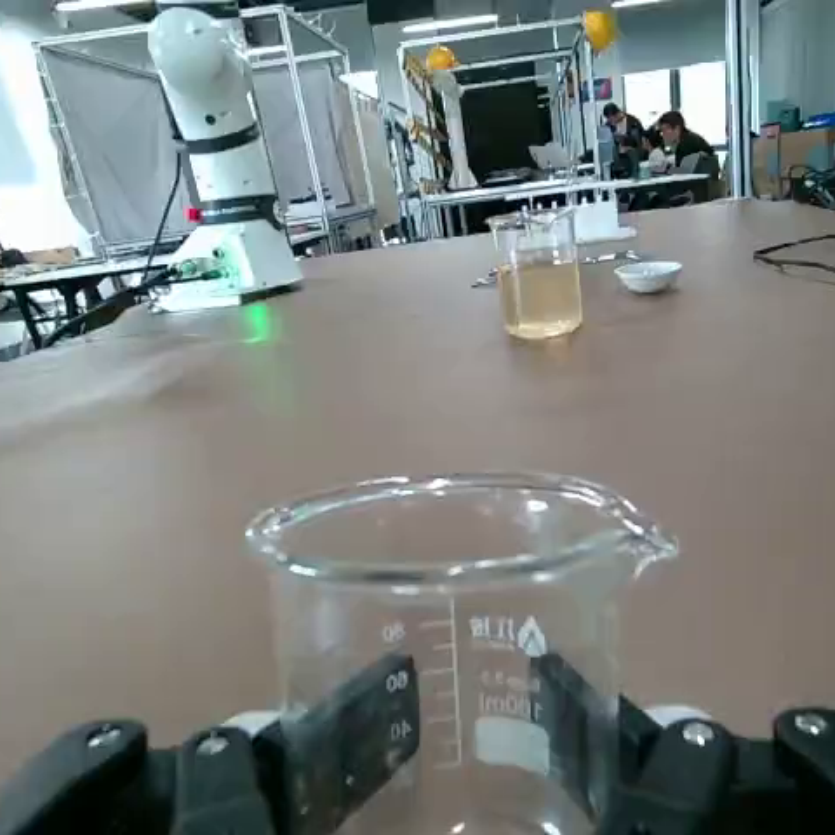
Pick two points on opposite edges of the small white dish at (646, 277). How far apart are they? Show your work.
Actual size ≈ 5.9 cm
Edges: (618, 277), (677, 277)
Apparent size = 677 − 618 = 59 px
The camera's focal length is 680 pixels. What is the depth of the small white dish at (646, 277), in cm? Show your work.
Depth = focal length × actual size / apparent size = 680 × 5.9 / 59 = 68.0 cm
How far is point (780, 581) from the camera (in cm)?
21.7
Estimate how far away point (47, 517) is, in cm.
34.2
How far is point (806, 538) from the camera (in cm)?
23.9
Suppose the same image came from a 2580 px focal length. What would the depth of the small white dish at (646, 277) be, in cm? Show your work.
Depth = focal length × actual size / apparent size = 2580 × 5.9 / 59 = 258.0 cm
